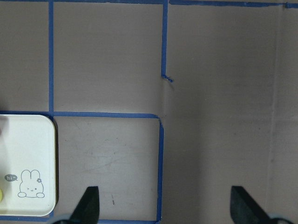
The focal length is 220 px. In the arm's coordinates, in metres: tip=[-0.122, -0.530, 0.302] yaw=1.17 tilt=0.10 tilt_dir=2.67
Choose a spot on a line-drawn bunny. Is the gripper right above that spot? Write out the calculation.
Line-drawn bunny: pixel (31, 183)
Where the gripper would land: (156, 136)
Offset right in the image ≈ -0.278 m
Offset up in the image ≈ -0.097 m
Image right, in the arm's axes = (cos(yaw), sin(yaw)) = (cos(1.17), sin(1.17)) = (0.390, 0.921)
Image up, in the arm's axes = (-sin(yaw), cos(yaw)) = (-0.921, 0.390)
Move = offset right × image right + offset up × image up = -0.278 × (0.390, 0.921) + (-0.097) × (-0.921, 0.390) = (-0.019, -0.294) m
Target = tip + move = (-0.122, -0.530) + (-0.019, -0.294) = (-0.141, -0.824) m
Distance to move = √((-0.019)² + (-0.294)²) = 0.295 m
Lined up (within 0.02 m)? 0.295 ≥ 0.02, so no
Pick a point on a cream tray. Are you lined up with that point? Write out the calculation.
Cream tray: pixel (33, 139)
Where the gripper would land: (156, 136)
Offset right in the image ≈ -0.268 m
Offset up in the image ≈ 0.000 m
Image right, in the arm's axes = (cos(yaw), sin(yaw)) = (cos(1.17), sin(1.17)) = (0.390, 0.921)
Image up, in the arm's axes = (-sin(yaw), cos(yaw)) = (-0.921, 0.390)
Move = offset right × image right + offset up × image up = -0.268 × (0.390, 0.921) + 0.000 × (-0.921, 0.390) = (-0.105, -0.247) m
Target = tip + move = (-0.122, -0.530) + (-0.105, -0.247) = (-0.227, -0.777) m
Distance to move = √((-0.105)² + (-0.247)²) = 0.268 m
Lined up (within 0.02 m)? 0.268 ≥ 0.02, so no
